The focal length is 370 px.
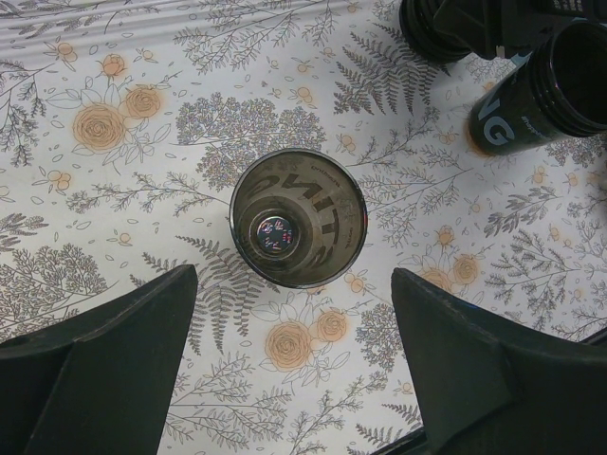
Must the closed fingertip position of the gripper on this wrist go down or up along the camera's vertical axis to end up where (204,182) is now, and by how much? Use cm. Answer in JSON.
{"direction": "up", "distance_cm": 5.9}

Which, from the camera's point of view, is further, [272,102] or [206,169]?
[272,102]

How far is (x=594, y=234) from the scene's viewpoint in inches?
16.00

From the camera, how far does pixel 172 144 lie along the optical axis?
0.313m

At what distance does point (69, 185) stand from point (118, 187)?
3.6 centimetres

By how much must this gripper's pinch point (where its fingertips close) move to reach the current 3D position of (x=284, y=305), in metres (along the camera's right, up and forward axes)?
(-0.009, -0.046, 0.168)

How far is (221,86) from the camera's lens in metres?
0.329

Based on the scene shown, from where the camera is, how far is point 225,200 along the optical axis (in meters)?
0.317

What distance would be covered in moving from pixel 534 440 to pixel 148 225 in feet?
0.948

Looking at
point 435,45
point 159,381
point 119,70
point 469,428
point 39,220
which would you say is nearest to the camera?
point 469,428

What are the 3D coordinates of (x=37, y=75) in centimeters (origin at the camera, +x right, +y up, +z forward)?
(-20.8, 12.5, 29.5)

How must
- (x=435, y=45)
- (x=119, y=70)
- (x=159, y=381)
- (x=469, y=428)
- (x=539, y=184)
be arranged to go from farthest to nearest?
(x=539, y=184), (x=435, y=45), (x=119, y=70), (x=159, y=381), (x=469, y=428)

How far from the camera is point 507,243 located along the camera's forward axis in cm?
37.8

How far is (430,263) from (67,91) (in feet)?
1.147

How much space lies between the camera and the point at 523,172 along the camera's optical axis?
39.4 cm

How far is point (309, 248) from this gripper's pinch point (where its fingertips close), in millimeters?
154

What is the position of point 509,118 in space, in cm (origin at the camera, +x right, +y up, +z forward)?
(18.6, 9.8, 32.0)

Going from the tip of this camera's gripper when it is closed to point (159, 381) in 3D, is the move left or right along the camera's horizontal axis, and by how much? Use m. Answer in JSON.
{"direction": "left", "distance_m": 0.040}

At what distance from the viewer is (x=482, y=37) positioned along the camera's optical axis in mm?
303

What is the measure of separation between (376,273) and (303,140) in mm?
139

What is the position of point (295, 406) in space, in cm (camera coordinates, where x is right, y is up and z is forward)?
(-0.1, -14.6, 30.9)

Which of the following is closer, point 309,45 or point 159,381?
point 159,381

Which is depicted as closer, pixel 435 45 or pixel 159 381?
pixel 159 381

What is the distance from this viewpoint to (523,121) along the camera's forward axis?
31.0 cm

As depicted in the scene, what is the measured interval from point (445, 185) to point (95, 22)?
0.349 m

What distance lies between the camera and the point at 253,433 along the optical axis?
0.980 feet

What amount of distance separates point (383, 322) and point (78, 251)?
262 millimetres
